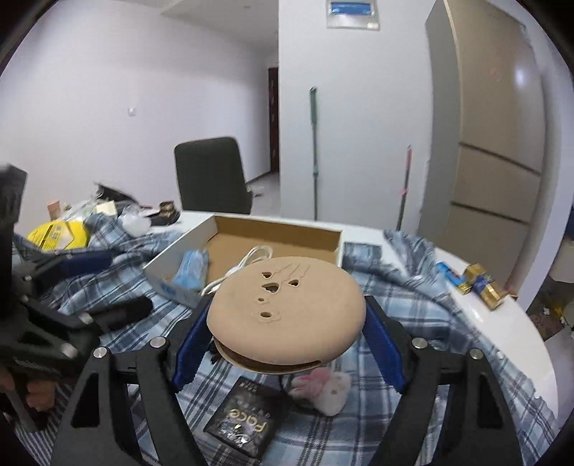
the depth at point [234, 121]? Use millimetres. ~2837 millimetres.
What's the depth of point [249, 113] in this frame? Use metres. ~3.152 metres.
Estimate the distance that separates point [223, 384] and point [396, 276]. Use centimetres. ~23.5 centimetres.
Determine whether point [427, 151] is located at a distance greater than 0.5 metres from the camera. Yes.
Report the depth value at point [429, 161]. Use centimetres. ~105.4 centimetres.
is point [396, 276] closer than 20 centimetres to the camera No.
